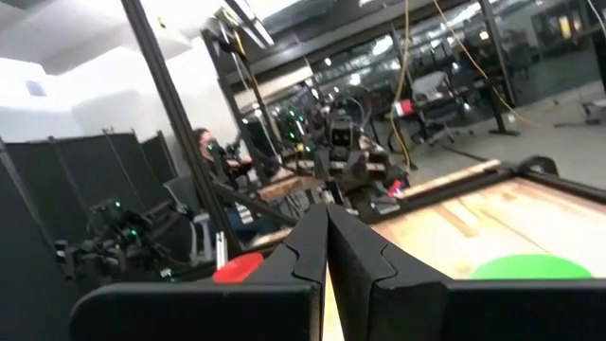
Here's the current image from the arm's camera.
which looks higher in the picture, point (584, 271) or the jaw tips The jaw tips.
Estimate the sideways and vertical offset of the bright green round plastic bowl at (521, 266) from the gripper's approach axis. 259 mm to the right, 189 mm down.
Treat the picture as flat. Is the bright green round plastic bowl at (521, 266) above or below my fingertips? Below.
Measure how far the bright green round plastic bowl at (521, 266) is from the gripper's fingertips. 387 mm.
